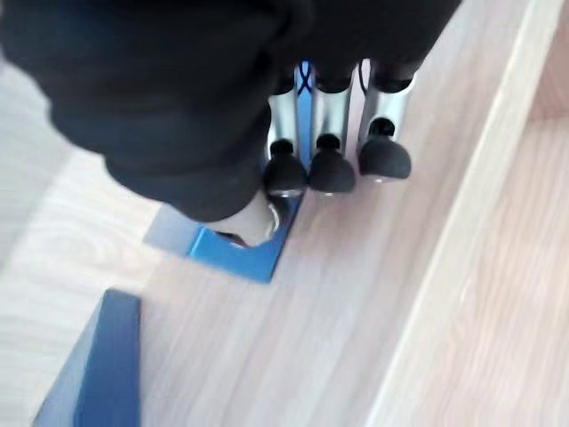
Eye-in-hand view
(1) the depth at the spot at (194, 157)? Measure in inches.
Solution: about 2.6 inches
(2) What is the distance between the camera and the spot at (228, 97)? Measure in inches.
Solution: about 2.4 inches
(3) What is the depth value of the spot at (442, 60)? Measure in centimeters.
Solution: about 15.2 centimeters
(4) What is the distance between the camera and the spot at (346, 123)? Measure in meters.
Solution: about 0.128 meters
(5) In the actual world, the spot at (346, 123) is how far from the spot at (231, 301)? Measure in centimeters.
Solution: about 14.2 centimeters
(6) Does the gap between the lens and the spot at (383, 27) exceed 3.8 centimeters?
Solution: yes
